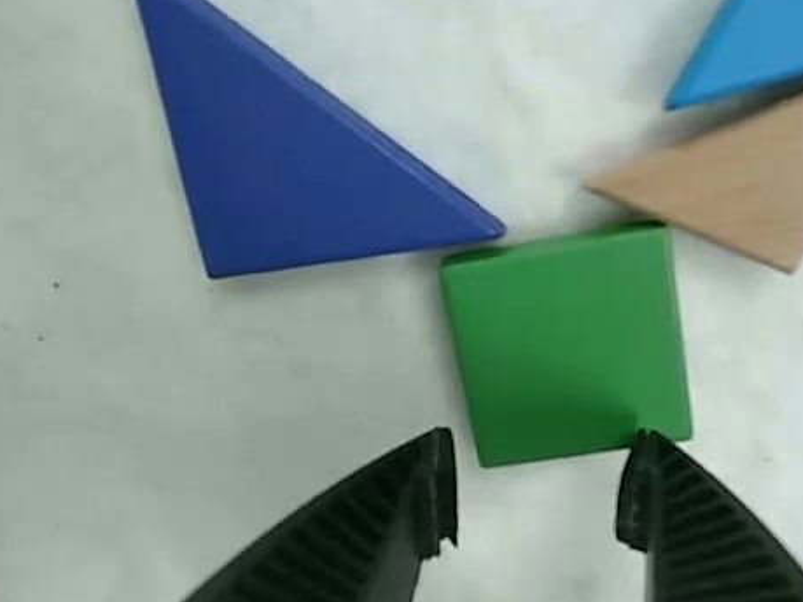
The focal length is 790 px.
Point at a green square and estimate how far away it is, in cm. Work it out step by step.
Pixel: (567, 326)
Edge pixels: (459, 361), (679, 329)
Span in the image = sqrt((679 - 459)^2 + (361 - 329)^2) = 222 px
Actual span: about 3.4 cm
Depth = focal length * actual span / span in the image = 790 * 3.4 / 222 = 12.1 cm
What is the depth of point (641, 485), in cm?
11.3
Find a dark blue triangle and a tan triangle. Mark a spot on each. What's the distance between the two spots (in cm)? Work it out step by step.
Dark blue triangle: at (294, 182), depth: about 11.8 cm
Tan triangle: at (753, 186), depth: about 11.3 cm
Gap across the image: about 6.7 cm
Depth gap = 11.8 - 11.3 = 0.5 cm
Straight-line distance = sqrt(gap across the image^2 + depth gap^2) = sqrt(6.7^2 + 0.5^2) = 6.7 cm
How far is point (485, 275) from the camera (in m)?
0.12
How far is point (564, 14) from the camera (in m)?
0.12
